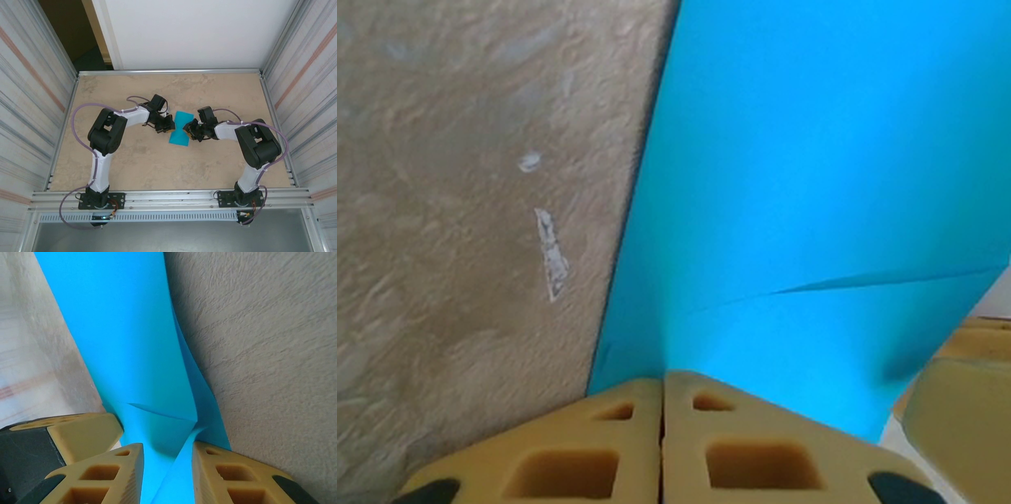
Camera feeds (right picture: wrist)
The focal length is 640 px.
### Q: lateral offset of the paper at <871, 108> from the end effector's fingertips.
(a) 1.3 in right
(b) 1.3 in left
a

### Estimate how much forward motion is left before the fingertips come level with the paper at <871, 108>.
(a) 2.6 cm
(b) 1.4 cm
a

